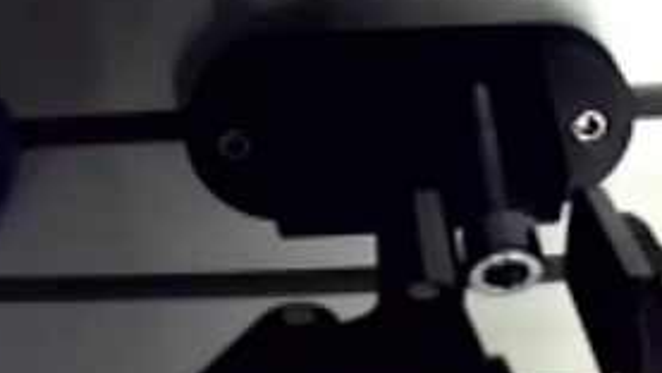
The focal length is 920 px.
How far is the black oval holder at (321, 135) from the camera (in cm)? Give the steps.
Actual span ~ 10.4 cm
Edges: (185, 138), (632, 120)
Span in pixels = sqrt((632 - 185)**2 + (138 - 120)**2) = 447 px
Distance = focal length * actual span / span in pixels = 920 * 10.4 / 447 = 21.4 cm
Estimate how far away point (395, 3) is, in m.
0.20
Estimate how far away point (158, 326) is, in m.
0.25
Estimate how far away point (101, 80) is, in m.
0.21
